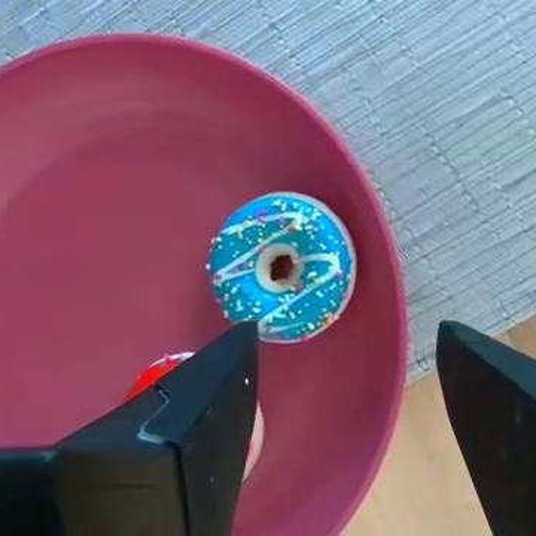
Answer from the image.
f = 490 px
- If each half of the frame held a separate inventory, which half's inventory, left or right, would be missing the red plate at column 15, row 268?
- Right
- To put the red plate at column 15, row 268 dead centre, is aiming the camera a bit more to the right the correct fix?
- No
